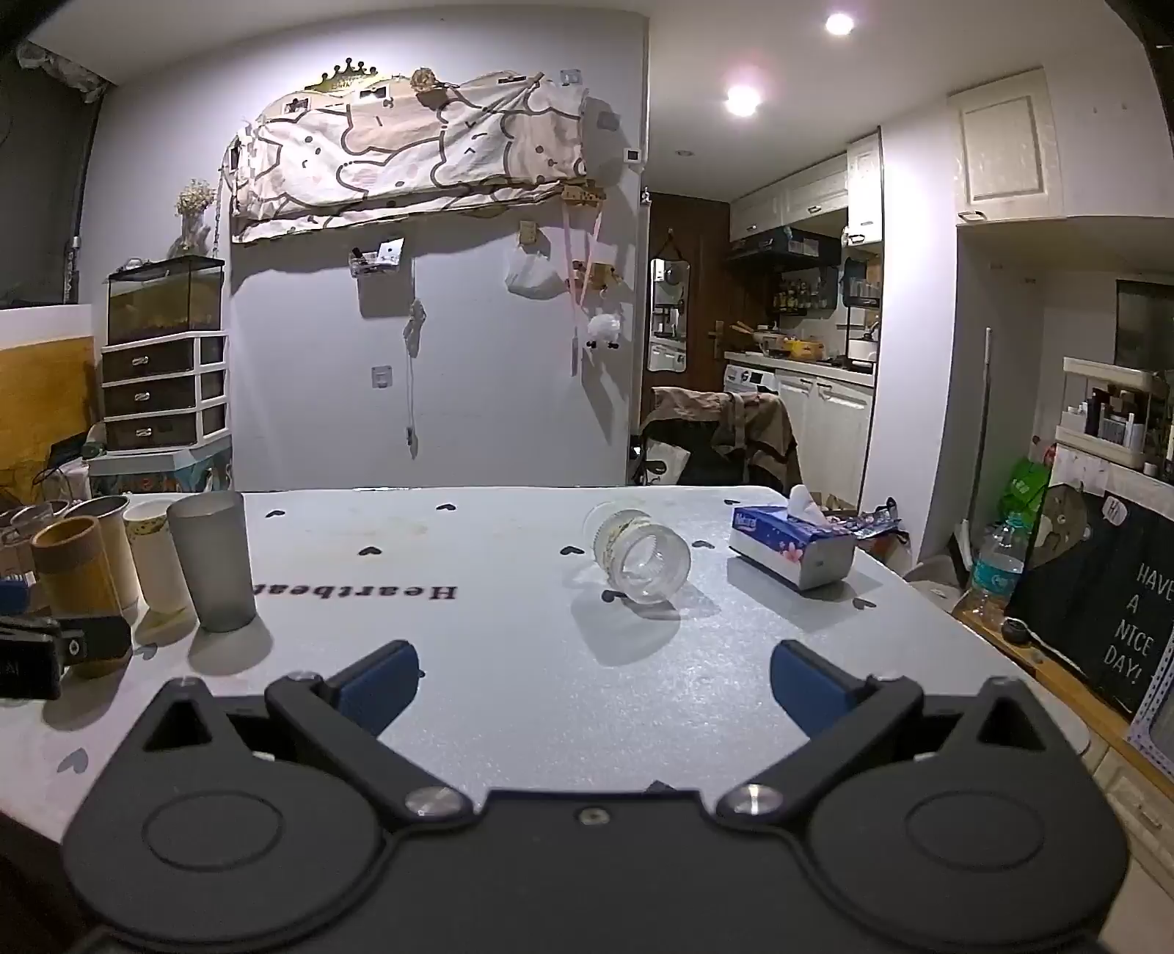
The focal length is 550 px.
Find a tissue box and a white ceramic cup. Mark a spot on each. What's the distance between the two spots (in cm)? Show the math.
Tissue box: at (805, 555), depth ≈ 51.2 cm
White ceramic cup: at (152, 548), depth ≈ 37.4 cm
Difference in the image plane ≈ 60.8 cm
Depth difference = 51.2 − 37.4 = 13.8 cm
Straight-line distance = √(difference in the image plane² + depth difference²) = √(60.8² + 13.8²) = 62.3 cm
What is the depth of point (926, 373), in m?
1.618
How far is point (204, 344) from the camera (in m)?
1.069
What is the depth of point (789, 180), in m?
2.451
